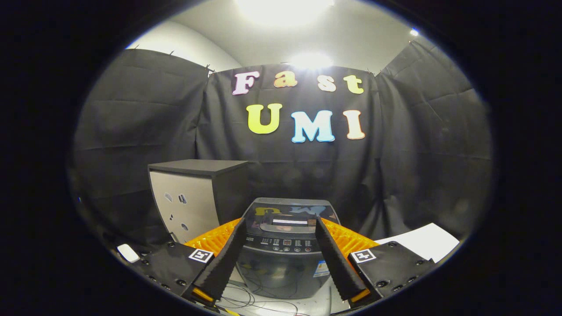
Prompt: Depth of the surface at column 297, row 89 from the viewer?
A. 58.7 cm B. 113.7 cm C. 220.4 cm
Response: B

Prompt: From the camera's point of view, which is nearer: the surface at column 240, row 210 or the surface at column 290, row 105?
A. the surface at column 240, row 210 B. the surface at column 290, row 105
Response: A

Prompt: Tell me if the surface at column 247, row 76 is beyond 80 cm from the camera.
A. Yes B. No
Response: A

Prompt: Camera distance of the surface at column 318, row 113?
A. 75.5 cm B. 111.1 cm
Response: B

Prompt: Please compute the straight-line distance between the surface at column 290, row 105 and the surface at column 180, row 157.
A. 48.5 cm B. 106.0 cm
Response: B

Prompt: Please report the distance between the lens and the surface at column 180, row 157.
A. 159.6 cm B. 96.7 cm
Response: B

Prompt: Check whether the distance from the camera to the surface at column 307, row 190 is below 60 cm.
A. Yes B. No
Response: B

